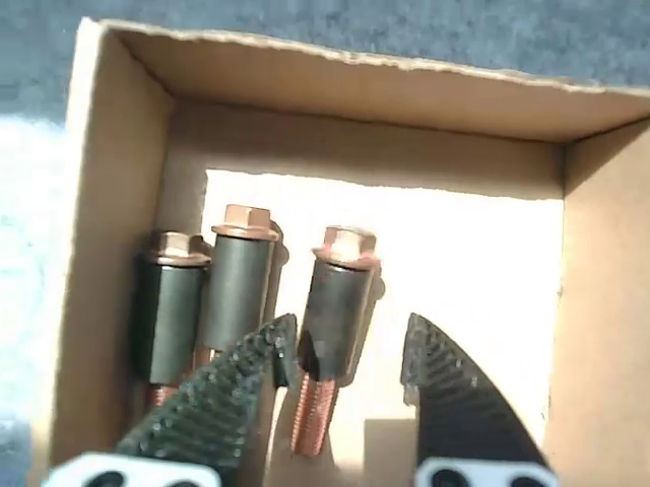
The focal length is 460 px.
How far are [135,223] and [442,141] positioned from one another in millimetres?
101

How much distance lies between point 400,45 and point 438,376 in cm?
11.2

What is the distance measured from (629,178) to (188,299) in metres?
0.133

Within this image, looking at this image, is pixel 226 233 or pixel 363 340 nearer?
pixel 226 233

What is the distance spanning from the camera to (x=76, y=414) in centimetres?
10.8

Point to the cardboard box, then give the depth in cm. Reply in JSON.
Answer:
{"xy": [113, 203], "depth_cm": 11.4}

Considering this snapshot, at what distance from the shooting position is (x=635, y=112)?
12.5 cm

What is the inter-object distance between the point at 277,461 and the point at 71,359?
7.9 centimetres

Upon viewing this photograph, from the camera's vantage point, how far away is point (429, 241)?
15.7cm

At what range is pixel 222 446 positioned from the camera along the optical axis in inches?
3.20

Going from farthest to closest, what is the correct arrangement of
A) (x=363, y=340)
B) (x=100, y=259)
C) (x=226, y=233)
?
(x=363, y=340) → (x=226, y=233) → (x=100, y=259)

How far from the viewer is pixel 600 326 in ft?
0.459

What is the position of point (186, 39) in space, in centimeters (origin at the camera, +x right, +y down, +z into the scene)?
(-3.3, -4.6, 10.2)

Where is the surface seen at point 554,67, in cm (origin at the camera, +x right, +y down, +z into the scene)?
(7.7, -6.3, 16.3)

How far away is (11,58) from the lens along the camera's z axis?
0.472 feet

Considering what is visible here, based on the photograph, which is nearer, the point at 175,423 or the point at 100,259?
the point at 175,423

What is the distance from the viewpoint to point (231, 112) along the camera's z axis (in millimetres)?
149

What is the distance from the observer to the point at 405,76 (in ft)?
0.373
